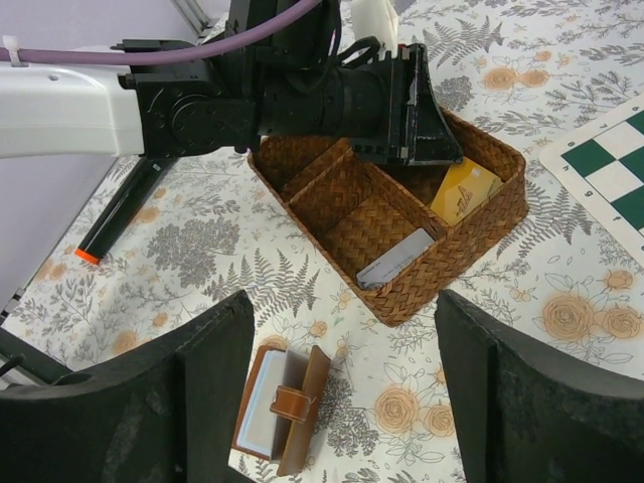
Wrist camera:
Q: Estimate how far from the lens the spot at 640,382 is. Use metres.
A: 0.070 m
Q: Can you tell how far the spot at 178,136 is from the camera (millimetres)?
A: 311 mm
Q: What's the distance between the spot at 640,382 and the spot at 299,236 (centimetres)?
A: 46.8 cm
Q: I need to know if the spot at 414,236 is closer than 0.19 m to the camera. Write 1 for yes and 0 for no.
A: 0
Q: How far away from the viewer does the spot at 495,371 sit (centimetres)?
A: 8.7 cm
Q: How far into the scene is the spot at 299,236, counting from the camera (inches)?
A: 20.9 in
